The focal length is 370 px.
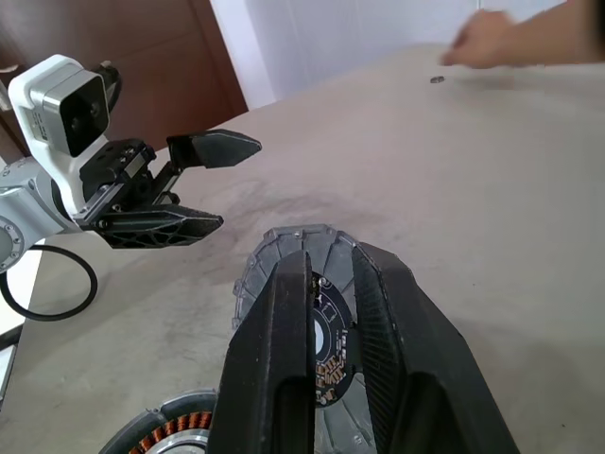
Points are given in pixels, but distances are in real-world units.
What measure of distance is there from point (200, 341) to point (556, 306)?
0.204m

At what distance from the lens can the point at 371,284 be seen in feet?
0.256

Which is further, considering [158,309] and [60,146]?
[158,309]

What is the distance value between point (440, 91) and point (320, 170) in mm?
195

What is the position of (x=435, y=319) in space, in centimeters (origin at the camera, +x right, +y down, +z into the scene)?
(2.4, 1.6, 6.7)

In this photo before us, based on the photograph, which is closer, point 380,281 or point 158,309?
point 380,281

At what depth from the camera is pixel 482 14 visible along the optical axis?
0.447m

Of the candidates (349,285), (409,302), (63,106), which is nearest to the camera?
(409,302)

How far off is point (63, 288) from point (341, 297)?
326mm

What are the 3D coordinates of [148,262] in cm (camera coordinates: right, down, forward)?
(-13.5, 3.2, 33.7)

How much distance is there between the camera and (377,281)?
0.244ft

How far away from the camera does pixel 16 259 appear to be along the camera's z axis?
0.265 metres

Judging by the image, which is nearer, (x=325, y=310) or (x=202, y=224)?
(x=325, y=310)

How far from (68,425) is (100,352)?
0.051 meters

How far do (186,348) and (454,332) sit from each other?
211mm

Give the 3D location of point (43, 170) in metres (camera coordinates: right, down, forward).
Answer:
(-0.167, -0.037, 0.242)

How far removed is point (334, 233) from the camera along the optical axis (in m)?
0.112

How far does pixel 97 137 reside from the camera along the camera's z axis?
0.237 meters

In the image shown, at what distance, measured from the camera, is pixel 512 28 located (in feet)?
1.364

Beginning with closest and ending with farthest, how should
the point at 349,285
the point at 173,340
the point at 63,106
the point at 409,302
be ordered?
the point at 409,302
the point at 349,285
the point at 63,106
the point at 173,340

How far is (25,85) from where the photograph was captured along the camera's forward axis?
0.622 feet

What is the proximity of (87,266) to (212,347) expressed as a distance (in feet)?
0.584

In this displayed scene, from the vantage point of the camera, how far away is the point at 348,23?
917 mm
